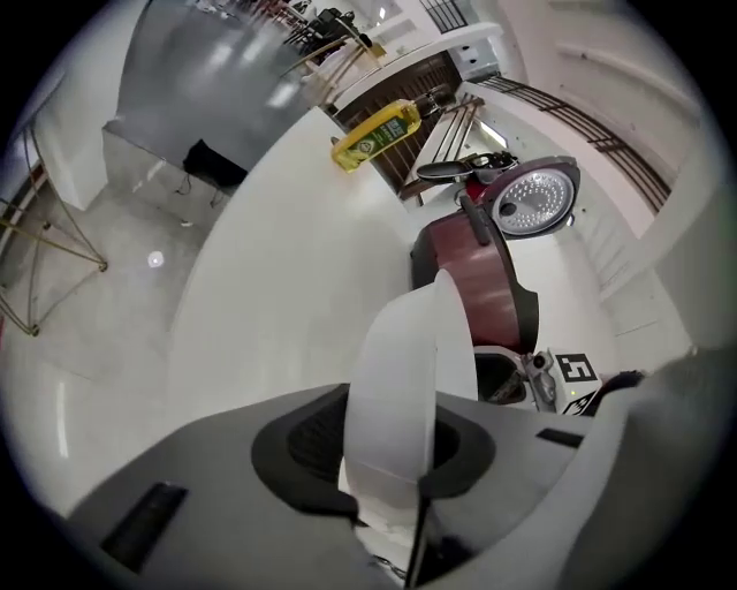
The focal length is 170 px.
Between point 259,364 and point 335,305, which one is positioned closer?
point 259,364

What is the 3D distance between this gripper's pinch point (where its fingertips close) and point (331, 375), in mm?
64

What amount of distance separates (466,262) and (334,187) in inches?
9.36

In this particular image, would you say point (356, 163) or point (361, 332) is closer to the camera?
point (361, 332)

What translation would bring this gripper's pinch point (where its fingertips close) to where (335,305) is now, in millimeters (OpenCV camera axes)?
(-43, -43, 68)

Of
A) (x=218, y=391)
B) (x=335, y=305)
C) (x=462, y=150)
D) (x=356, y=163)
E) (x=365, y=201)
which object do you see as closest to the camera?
(x=218, y=391)

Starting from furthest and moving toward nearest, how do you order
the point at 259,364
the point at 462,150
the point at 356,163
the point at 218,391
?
the point at 462,150
the point at 356,163
the point at 259,364
the point at 218,391

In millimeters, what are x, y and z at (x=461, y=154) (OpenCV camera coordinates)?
(1404, -2172, 2039)

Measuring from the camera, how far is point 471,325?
251 millimetres

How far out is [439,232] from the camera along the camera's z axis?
1.044 feet

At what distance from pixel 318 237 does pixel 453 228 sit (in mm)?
255

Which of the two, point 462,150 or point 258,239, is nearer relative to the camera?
point 258,239

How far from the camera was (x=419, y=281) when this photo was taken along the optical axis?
1.051ft

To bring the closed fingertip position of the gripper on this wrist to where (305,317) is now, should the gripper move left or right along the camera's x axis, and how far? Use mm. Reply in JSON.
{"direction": "left", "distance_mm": 64}

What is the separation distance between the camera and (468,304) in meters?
0.25

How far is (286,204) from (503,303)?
30.9 centimetres

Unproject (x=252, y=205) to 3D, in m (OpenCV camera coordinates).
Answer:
(-0.098, -0.076, 0.120)

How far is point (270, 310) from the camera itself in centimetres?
12.1

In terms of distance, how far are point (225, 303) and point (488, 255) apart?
0.33 metres

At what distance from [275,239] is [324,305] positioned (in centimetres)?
7.6

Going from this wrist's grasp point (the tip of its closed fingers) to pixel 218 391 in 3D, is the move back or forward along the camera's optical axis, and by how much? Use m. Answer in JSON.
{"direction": "back", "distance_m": 0.032}

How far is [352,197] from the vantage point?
0.26 m

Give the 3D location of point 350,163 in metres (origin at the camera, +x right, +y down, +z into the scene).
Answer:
(-0.030, -0.214, 0.237)

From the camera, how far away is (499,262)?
231 mm

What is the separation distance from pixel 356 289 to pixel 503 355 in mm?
227

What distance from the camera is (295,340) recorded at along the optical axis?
132 millimetres

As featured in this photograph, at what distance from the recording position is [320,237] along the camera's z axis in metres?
0.18
